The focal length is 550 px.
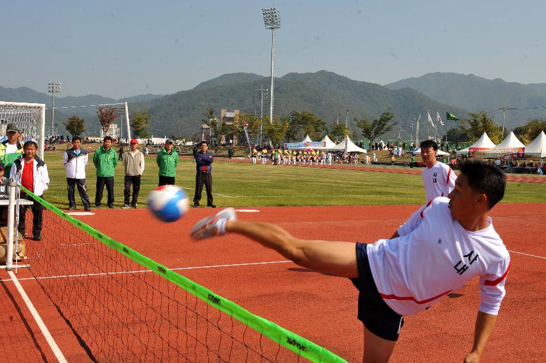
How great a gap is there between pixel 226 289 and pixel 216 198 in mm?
14335

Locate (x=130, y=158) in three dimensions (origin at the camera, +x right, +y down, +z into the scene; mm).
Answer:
(-4747, -780, 18219)

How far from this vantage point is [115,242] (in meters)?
6.00

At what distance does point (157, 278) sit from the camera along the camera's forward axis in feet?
29.3

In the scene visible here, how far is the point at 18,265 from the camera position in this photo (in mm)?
9477

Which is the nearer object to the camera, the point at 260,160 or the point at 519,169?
the point at 519,169

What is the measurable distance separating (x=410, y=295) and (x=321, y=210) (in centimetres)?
1600

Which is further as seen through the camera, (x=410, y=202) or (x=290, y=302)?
(x=410, y=202)

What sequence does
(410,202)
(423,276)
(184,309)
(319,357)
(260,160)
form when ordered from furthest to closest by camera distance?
(260,160) > (410,202) > (184,309) > (423,276) > (319,357)

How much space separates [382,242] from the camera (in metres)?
3.72

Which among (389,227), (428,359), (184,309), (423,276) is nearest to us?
(423,276)

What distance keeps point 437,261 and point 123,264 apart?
7.61 metres

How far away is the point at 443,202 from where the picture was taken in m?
3.73

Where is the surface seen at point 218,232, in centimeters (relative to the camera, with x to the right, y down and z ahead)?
(-34, 32, 343)

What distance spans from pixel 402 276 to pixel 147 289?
554 cm

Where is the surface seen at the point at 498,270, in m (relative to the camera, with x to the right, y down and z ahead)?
(1.49, 0.59, 3.62)

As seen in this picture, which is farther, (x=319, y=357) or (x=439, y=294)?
(x=439, y=294)

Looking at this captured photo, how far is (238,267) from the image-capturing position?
984 centimetres

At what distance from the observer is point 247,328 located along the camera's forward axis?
21.8ft

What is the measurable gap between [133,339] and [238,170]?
4016 centimetres

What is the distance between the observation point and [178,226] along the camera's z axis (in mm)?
14453

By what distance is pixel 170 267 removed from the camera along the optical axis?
9.77 meters

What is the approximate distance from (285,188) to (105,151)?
1261cm
